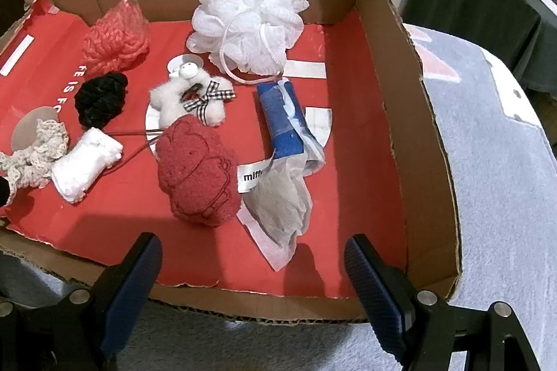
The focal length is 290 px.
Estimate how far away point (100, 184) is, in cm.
17.6
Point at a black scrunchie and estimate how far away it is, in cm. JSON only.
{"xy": [100, 99], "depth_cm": 18.6}
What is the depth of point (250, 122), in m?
0.201
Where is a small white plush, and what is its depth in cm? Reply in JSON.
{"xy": [212, 89], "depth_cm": 19.6}
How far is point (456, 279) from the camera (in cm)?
7.4
